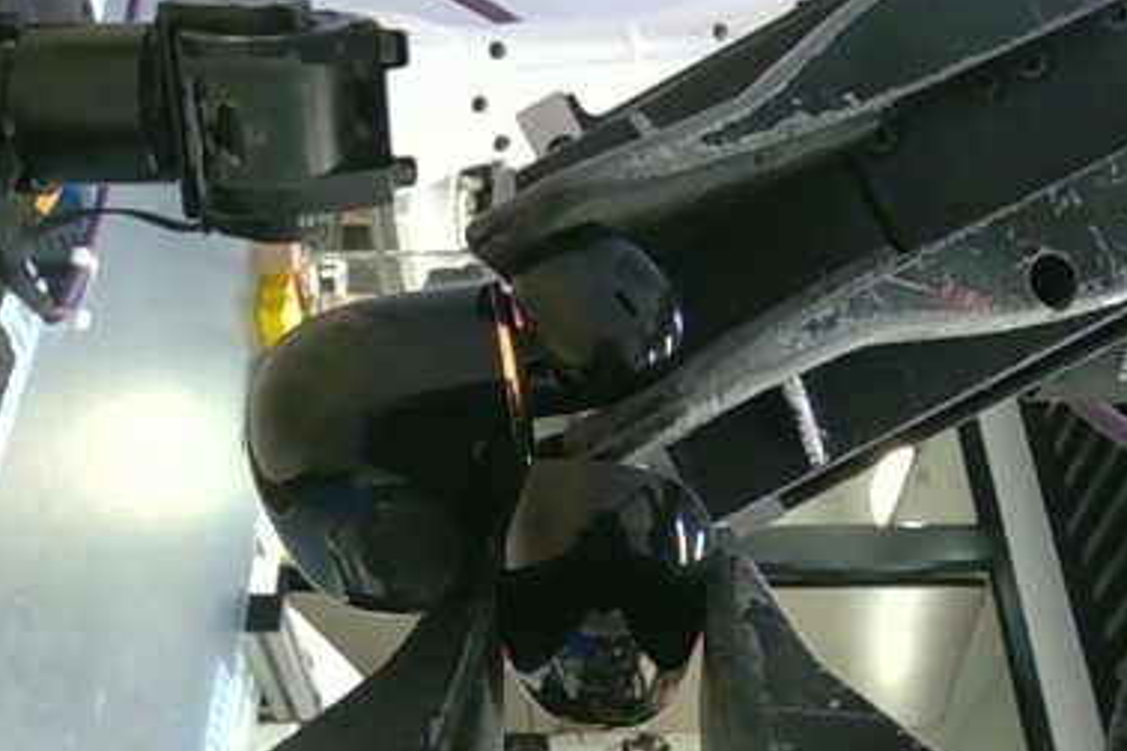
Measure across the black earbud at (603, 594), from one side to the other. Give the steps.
Physical span: about 2.0 cm
Edge pixels: (503, 579), (700, 609)
Span in the image = sqrt((700 - 503)^2 + (609 - 579)^2) = 199 px
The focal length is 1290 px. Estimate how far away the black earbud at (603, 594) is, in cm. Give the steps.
Distance from the camera = focal length * physical span / span in the image = 1290 * 2.0 / 199 = 13.0 cm
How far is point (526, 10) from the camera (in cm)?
84.1
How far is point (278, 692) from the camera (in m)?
0.949
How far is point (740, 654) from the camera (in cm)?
11.4
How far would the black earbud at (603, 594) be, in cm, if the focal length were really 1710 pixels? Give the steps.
Distance from the camera = focal length * physical span / span in the image = 1710 * 2.0 / 199 = 17.2 cm
